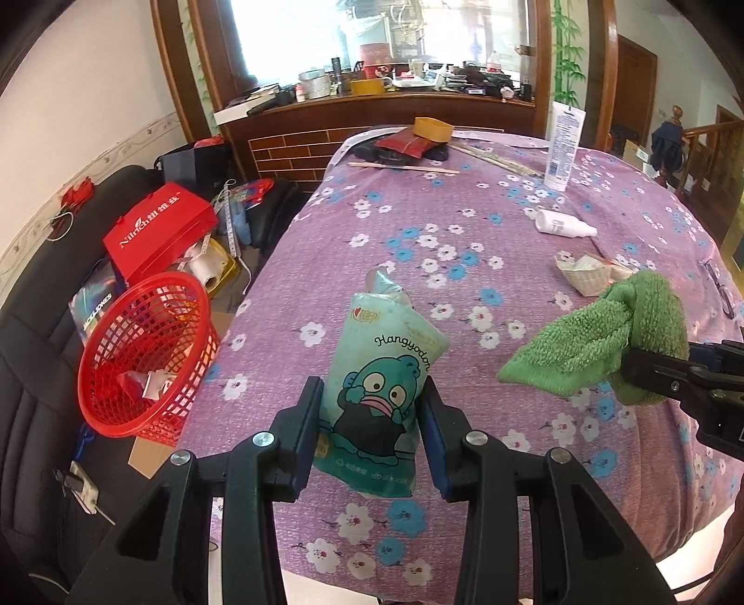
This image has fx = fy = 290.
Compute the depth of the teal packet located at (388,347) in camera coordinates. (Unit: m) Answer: ~0.105 metres
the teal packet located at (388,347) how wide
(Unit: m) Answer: ~0.035 metres
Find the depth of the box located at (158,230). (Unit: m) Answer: ~0.666 metres
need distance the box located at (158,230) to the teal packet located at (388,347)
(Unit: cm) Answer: ~89.5 centimetres
